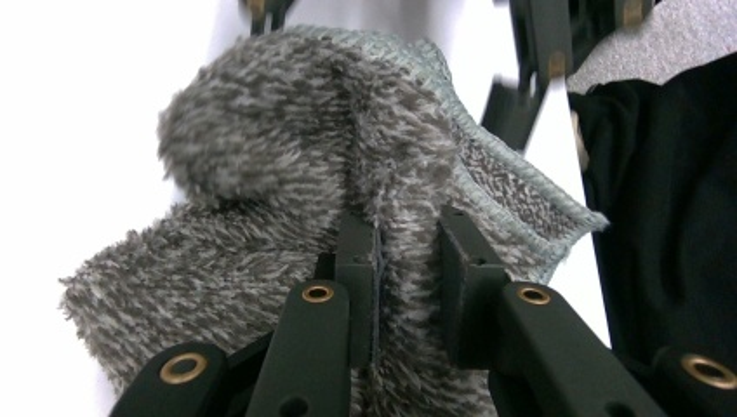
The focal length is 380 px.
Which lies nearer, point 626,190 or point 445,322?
point 445,322

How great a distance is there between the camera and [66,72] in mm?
161

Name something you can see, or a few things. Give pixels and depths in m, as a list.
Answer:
- dark sleeve (670, 218): 0.246 m
- cloth (305, 148): 0.097 m

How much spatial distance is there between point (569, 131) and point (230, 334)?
7.22 inches

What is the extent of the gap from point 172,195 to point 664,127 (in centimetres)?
33.4

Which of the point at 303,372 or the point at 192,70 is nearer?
the point at 303,372

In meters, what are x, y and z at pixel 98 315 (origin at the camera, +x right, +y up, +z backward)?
(-0.070, -0.028, -0.097)

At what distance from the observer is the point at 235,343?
95 mm

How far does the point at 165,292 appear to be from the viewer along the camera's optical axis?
0.099 meters

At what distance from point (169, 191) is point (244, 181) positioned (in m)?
0.074

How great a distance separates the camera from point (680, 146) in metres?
0.270

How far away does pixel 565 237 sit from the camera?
0.310ft

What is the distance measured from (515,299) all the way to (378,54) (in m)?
0.057

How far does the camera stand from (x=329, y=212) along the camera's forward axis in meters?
0.098

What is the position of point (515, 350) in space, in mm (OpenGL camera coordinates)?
(24, -23, -61)

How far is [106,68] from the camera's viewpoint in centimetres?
16.4

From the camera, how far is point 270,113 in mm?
94
